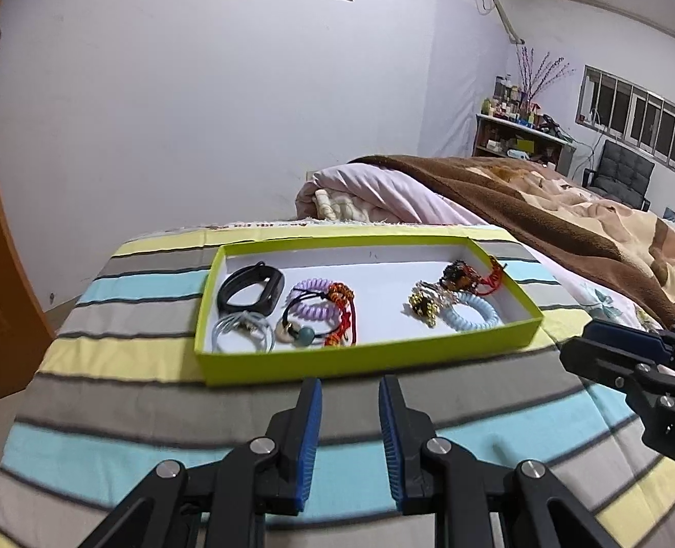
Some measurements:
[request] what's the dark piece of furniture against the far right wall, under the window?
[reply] It's a dark chair with a padded back.
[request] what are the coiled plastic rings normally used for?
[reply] tying up hair
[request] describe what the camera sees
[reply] A gripper faces a shallow lime-green box of bracelets and coiled hair ties on a striped cloth, with a bed, shelf and chair in the background.
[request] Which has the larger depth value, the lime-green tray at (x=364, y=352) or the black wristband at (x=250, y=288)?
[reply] The black wristband
